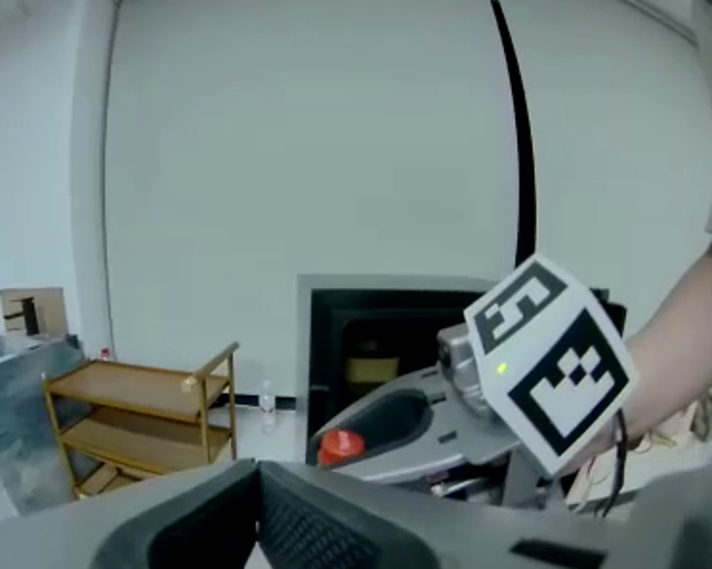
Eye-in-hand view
Where along the depth axis is the point at (12, 291), counting from the camera?
[A] 10.6 cm
[B] 39.9 cm
[C] 77.4 cm
[D] 20.6 cm
Answer:
C
What distance is the point at (287, 123) from the camera at?
[A] 49.3 cm
[B] 103.7 cm
Answer:
B
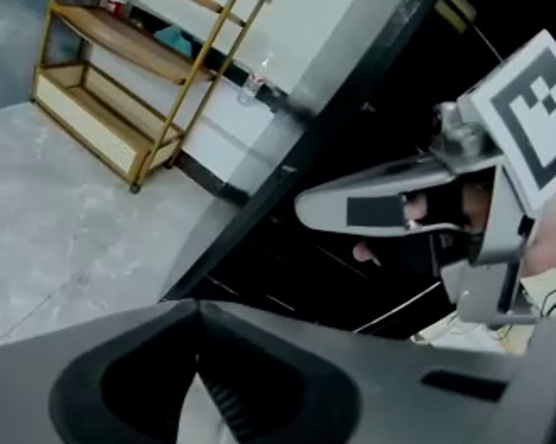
Where along the depth axis is the point at (9, 233), counting from the camera?
[A] 65.4 cm
[B] 45.1 cm
Answer:
B
What distance is the point at (22, 316) from the camera at?
[A] 8.3 cm
[B] 18.2 cm
[C] 87.9 cm
[D] 40.0 cm
Answer:
D
